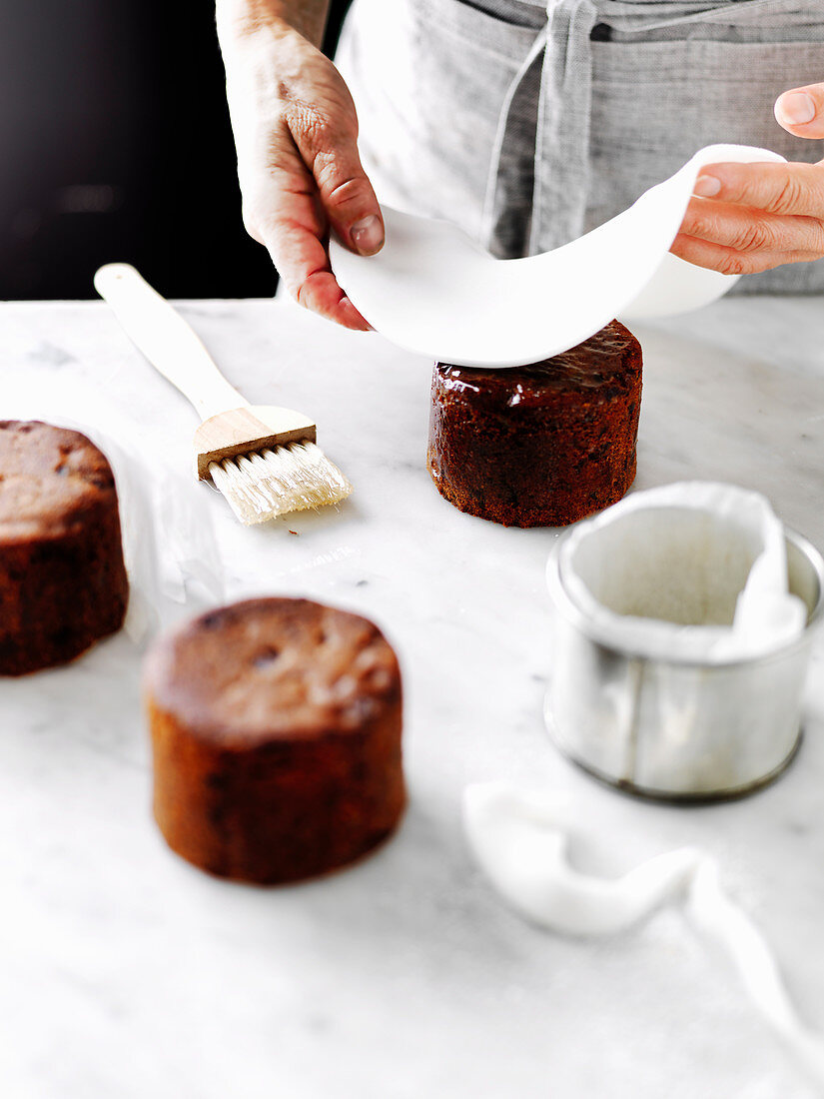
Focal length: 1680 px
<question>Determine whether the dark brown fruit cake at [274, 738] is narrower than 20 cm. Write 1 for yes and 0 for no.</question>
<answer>1</answer>
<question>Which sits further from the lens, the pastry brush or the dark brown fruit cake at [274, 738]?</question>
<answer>the pastry brush</answer>
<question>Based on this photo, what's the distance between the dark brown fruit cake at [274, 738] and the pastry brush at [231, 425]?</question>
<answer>about 24.9 cm</answer>
